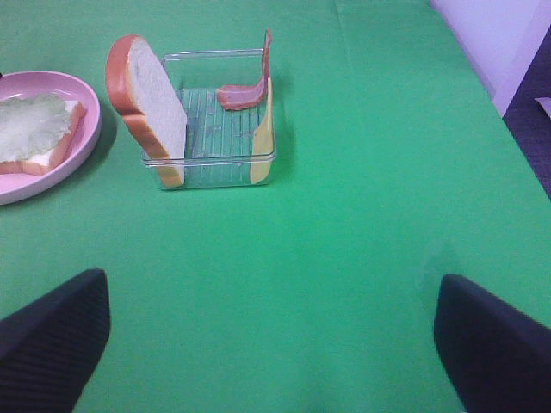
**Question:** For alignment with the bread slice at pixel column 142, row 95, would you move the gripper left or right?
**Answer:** Left

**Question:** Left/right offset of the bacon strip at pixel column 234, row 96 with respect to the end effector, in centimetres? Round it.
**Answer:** Left: 4 centimetres

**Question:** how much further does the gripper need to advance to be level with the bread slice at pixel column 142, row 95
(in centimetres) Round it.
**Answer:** About 30 centimetres

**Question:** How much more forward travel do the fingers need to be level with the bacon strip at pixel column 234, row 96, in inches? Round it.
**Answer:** About 18 inches

